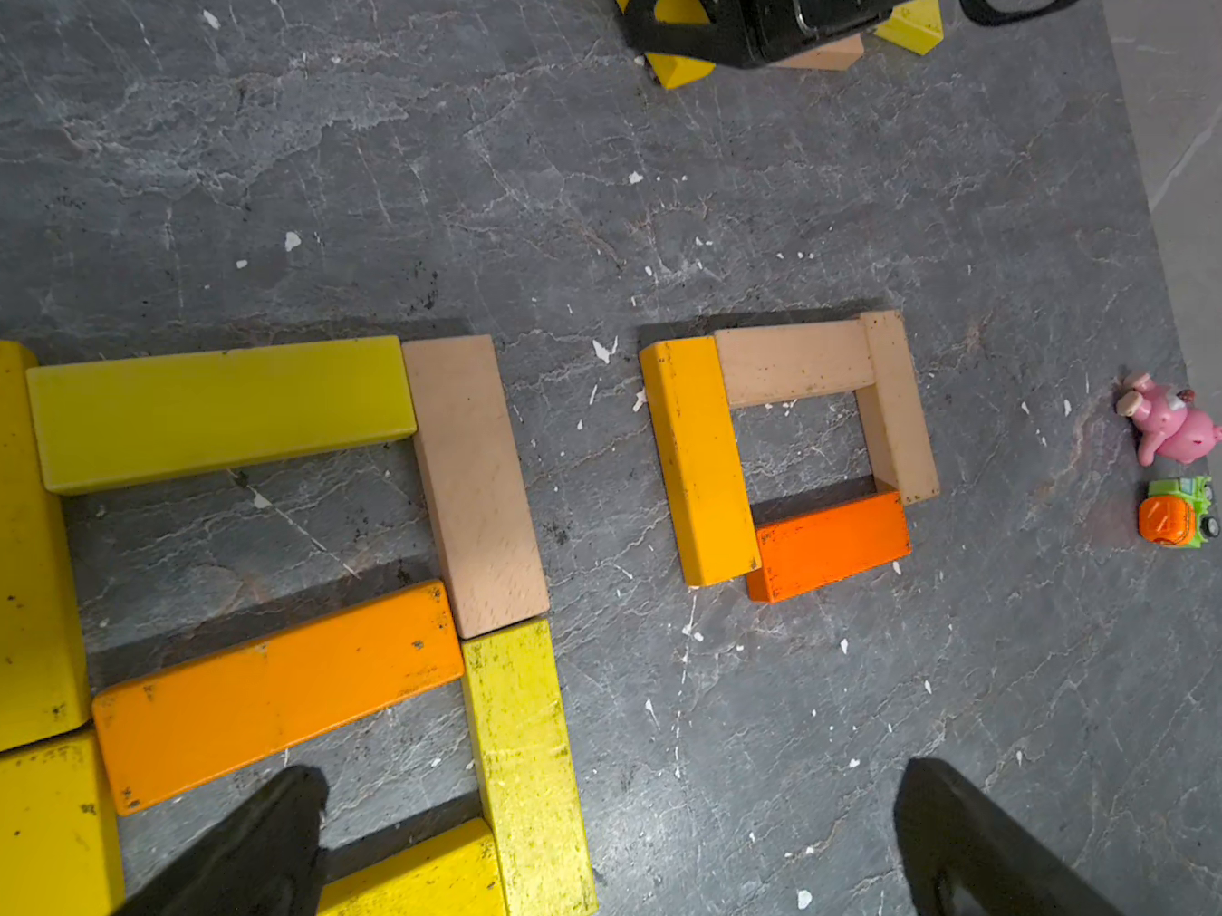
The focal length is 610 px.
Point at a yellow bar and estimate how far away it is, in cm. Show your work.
Position in the image: (529, 789)
Opposite edges: (482, 794), (575, 778)
Span in pixels = sqrt((575 - 482)**2 + (794 - 778)**2) = 94 px
True span ~ 3.0 cm
Distance = focal length * true span / span in pixels = 610 * 3.0 / 94 = 19.5 cm
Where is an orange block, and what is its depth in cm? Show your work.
Position in the image: (215, 713)
Opposite edges: (257, 639), (297, 743)
Span in pixels = sqrt((297 - 257)**2 + (743 - 639)**2) = 111 px
True span ~ 2.8 cm
Distance = focal length * true span / span in pixels = 610 * 2.8 / 111 = 15.4 cm
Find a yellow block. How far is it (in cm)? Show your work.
Position in the image: (149, 419)
Opposite edges: (214, 353), (230, 467)
Span in pixels = sqrt((230 - 214)**2 + (467 - 353)**2) = 115 px
True span ~ 3.0 cm
Distance = focal length * true span / span in pixels = 610 * 3.0 / 115 = 15.9 cm
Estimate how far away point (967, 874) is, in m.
0.077
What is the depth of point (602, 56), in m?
0.258
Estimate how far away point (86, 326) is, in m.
0.167
